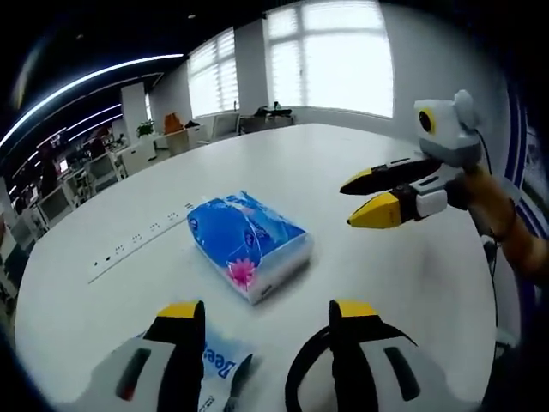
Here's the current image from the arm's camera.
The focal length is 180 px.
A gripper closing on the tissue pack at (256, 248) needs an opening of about 9.0 centimetres.
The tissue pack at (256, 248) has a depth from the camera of 16.9 centimetres.
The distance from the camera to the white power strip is 31.0 centimetres.
